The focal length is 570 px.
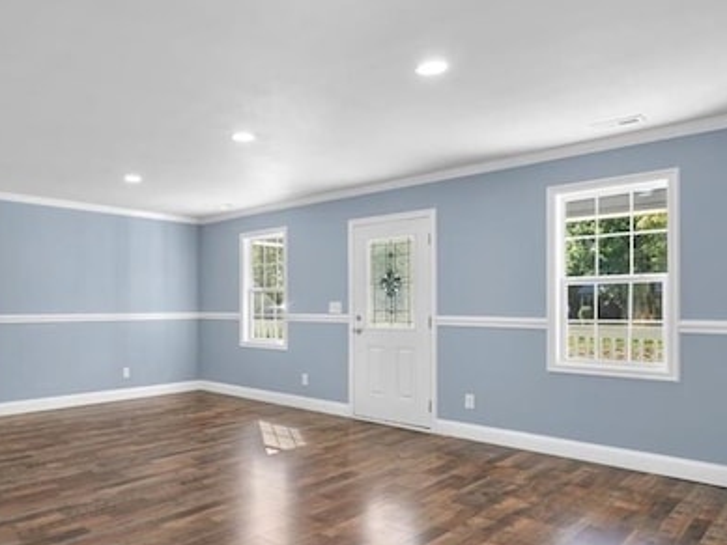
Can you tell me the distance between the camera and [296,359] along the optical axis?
6.80 m

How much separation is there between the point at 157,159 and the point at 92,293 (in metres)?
2.75

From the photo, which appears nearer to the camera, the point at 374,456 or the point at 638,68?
the point at 638,68

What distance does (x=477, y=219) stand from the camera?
17.7ft

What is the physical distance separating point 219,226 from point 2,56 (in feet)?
16.8

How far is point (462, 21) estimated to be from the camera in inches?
105

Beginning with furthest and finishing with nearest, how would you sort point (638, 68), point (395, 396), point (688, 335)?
1. point (395, 396)
2. point (688, 335)
3. point (638, 68)

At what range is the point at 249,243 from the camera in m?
7.48

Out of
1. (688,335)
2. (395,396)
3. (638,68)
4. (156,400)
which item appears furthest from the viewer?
(156,400)

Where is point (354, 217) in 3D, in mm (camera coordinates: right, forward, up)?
(-134, 6342, 595)

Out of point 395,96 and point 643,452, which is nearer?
point 395,96

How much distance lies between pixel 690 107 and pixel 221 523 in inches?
153

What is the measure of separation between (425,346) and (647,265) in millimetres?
1993

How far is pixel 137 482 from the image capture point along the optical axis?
3.69 m

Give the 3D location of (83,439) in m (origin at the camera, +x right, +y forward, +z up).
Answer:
(-2.55, 4.81, -1.53)

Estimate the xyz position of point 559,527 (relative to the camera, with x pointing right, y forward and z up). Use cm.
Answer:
(106, 326, -141)

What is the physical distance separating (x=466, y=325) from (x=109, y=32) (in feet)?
12.8

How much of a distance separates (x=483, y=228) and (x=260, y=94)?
8.72ft

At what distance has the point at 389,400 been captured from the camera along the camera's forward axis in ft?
19.3

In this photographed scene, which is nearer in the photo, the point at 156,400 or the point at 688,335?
the point at 688,335

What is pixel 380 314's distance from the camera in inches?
239

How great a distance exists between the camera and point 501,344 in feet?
17.1

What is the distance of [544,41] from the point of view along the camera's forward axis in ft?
9.66
